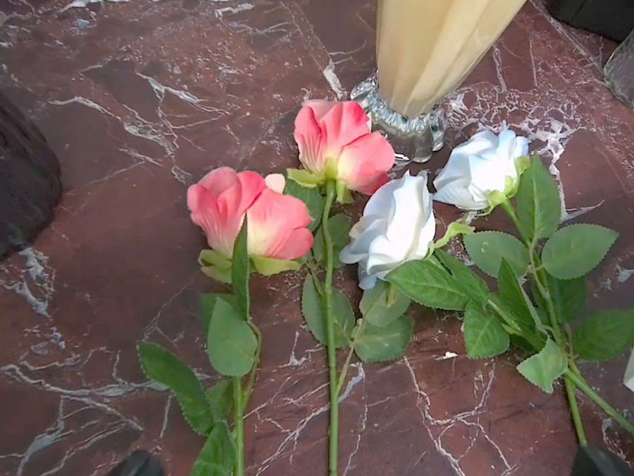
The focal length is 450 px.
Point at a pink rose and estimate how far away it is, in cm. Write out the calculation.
Position in the image: (344, 153)
Edges: (295, 136), (394, 153)
Size in the image = √((394 - 295)² + (153 - 136)²) = 100 px
Actual size ≈ 7.5 cm
Distance from the camera = focal length × actual size / size in the image = 450 × 7.5 / 100 = 33.8 cm
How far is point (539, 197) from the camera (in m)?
0.338
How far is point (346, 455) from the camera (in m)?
0.277
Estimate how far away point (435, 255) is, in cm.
33.6
